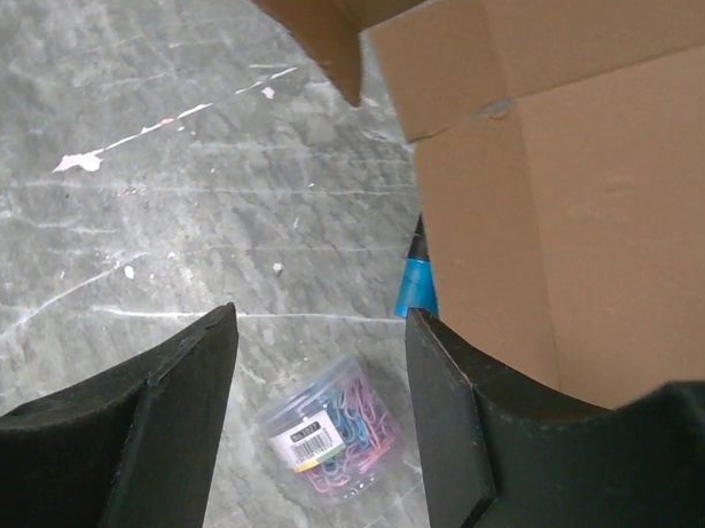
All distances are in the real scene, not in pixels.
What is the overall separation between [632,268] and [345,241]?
0.148m

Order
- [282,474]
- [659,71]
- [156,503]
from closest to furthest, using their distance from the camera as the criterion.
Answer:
[156,503], [659,71], [282,474]

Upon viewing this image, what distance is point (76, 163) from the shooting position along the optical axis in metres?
0.320

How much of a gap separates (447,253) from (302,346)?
10.3 cm

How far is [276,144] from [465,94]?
0.122 m

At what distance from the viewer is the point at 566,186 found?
23.2 cm

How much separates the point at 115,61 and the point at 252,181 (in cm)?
13.1

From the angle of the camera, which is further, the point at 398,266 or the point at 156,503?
the point at 398,266

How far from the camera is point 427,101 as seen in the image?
24.0cm

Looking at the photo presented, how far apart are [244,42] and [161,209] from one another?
0.120m

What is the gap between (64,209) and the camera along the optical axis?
317 millimetres

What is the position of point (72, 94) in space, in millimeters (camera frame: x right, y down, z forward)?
(-189, -114, 327)

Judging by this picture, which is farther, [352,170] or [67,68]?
[67,68]

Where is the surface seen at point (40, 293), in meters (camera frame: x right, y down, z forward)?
(-0.200, 0.019, 0.312)

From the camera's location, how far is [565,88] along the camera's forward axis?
0.225 m

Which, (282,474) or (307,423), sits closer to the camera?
(307,423)

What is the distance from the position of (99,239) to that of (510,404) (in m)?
0.304

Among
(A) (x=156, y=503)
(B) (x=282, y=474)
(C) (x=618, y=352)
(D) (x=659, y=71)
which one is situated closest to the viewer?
(A) (x=156, y=503)

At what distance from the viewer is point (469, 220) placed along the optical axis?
0.801 feet

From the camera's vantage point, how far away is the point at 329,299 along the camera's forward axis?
11.48 inches

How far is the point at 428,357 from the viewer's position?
0.347 ft

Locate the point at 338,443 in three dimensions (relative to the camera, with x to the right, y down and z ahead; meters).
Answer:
(-0.006, 0.082, 0.229)

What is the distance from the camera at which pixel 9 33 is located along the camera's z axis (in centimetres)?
33.9
